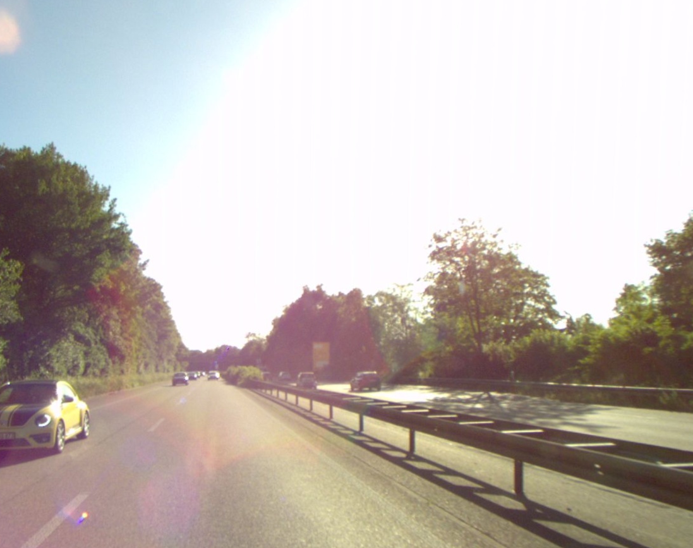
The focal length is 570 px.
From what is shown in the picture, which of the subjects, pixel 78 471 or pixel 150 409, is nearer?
pixel 78 471

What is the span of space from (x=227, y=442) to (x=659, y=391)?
61.6ft

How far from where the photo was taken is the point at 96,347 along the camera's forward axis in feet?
173

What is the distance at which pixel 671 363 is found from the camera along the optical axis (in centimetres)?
2769

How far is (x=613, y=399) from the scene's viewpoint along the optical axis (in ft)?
90.4

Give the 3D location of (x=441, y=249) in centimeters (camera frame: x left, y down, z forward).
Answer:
(-642, -150, 4735)

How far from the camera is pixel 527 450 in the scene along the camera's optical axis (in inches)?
311

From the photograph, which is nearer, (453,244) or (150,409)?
(150,409)

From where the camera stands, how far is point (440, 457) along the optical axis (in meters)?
11.9

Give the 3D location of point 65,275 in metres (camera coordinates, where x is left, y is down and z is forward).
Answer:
(18.88, -0.20, 35.88)

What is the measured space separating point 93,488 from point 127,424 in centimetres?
996

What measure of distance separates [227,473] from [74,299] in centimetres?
3898

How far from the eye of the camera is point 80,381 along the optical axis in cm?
3772

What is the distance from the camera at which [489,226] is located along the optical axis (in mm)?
49280

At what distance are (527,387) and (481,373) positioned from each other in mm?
10793

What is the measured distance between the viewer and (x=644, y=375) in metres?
29.1

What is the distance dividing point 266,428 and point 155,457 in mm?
5283

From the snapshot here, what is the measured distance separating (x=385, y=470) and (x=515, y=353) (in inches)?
1438

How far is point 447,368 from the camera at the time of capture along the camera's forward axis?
5422cm

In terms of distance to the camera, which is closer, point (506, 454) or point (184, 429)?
point (506, 454)

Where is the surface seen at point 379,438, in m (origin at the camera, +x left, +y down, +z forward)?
(-0.73, 4.16, 14.68)

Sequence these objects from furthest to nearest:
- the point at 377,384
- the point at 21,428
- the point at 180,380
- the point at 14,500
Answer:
the point at 180,380, the point at 377,384, the point at 21,428, the point at 14,500

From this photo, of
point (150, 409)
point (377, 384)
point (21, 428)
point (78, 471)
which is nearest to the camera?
point (78, 471)
